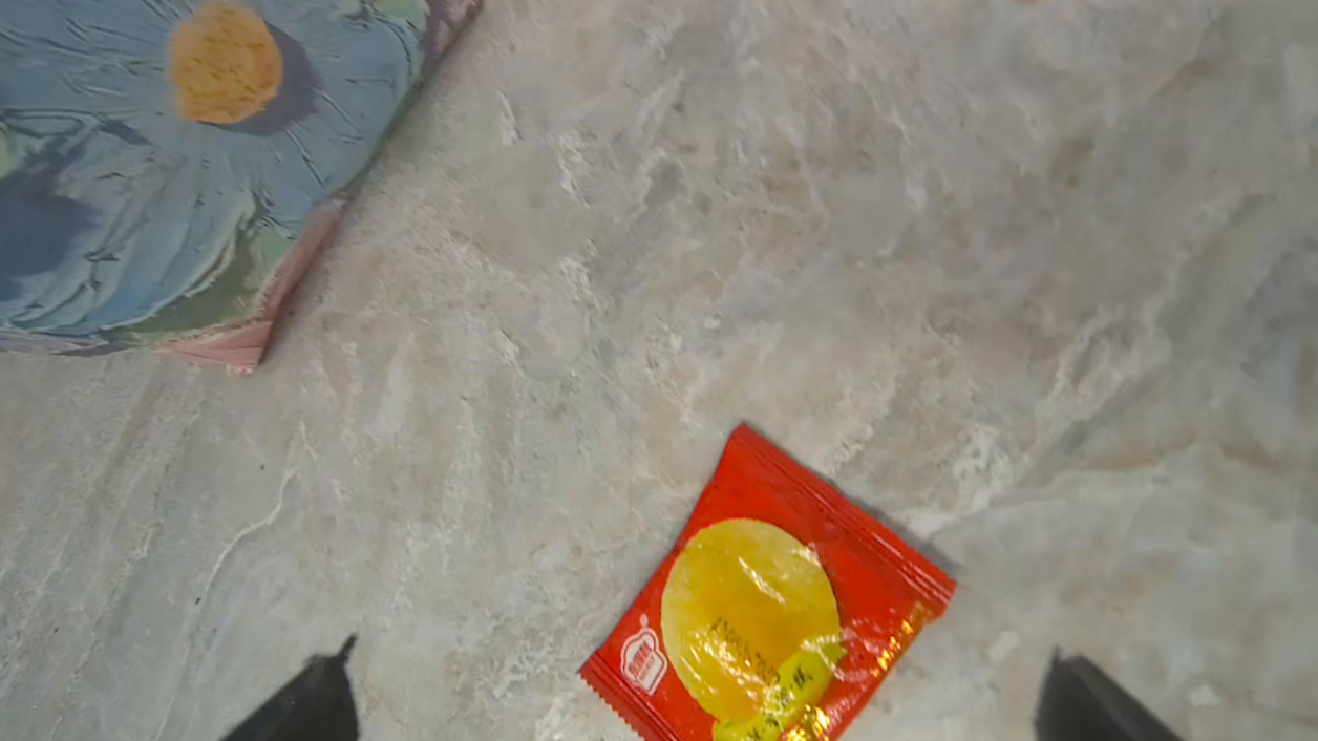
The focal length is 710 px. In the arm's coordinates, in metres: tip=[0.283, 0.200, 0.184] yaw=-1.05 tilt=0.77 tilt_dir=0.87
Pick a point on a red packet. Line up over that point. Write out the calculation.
Red packet: pixel (786, 602)
Spot straight below the gripper: (838, 572)
Error right in the picture ≈ -0.017 m
Error up in the picture ≈ -0.010 m
Picture right, in the arm's axes = (cos(yaw), sin(yaw)) = (cos(-1.05), sin(-1.05)) = (0.498, -0.867)
Picture up, in the arm's axes = (-sin(yaw), cos(yaw)) = (0.867, 0.498)
Move = error right · picture right + error up · picture up = -0.017 · (0.498, -0.867) + (-0.010) · (0.867, 0.498) = (-0.017, 0.010) m
New position = tip + move = (0.283, 0.200) + (-0.017, 0.010) = (0.266, 0.210) m
Distance to move = √((-0.017)² + 0.010²) = 0.01972 m
Lined up to begin with (within 0.02 m)? 0.01972 < 0.02, so yes
